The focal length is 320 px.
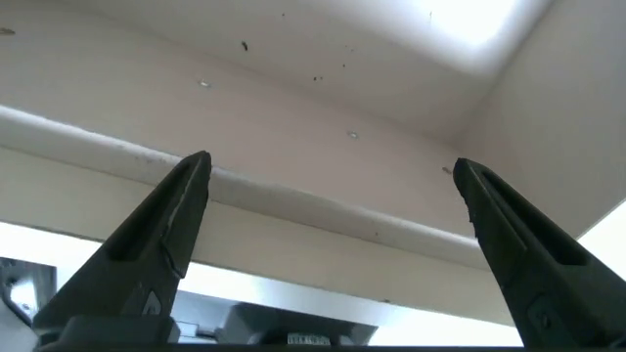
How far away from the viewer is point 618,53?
166 millimetres
